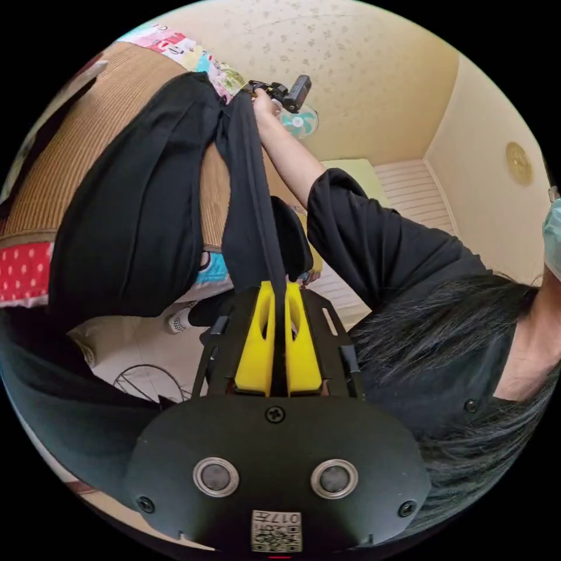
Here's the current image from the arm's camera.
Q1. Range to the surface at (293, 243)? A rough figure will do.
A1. roughly 0.60 m

